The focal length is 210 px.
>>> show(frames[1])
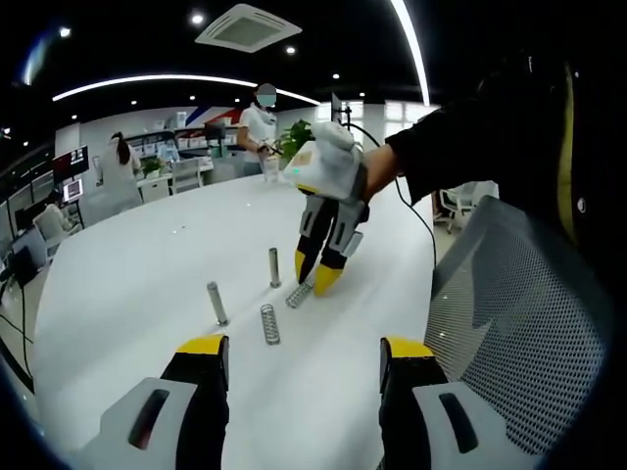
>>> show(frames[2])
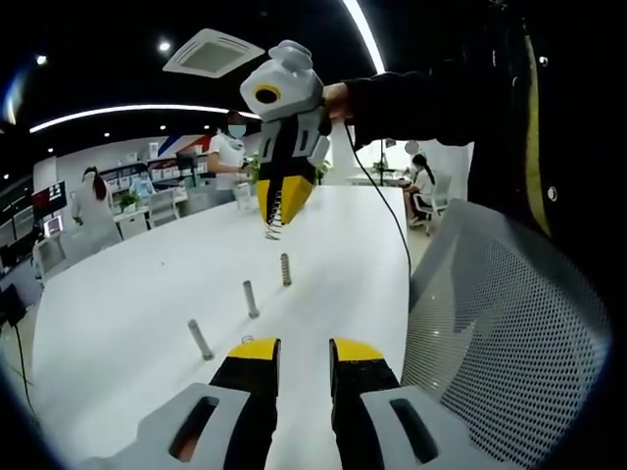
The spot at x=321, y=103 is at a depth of 20 centimeters.
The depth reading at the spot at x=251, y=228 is 73 centimeters.
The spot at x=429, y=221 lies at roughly 326 centimeters from the camera.
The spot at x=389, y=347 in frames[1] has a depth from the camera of 9 centimeters.
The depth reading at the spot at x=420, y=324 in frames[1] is 22 centimeters.
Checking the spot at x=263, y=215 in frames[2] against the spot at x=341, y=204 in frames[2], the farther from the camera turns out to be the spot at x=341, y=204 in frames[2].
